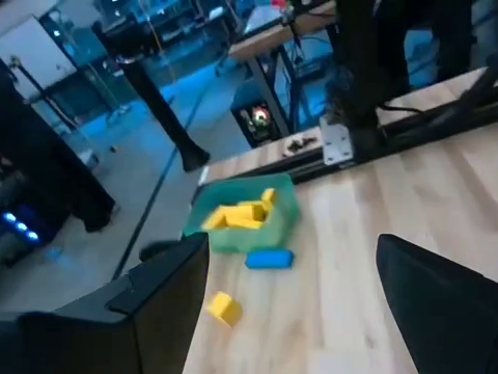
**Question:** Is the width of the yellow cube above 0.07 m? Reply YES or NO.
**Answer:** NO

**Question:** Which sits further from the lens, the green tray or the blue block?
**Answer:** The green tray

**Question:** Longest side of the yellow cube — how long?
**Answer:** 0.05 m

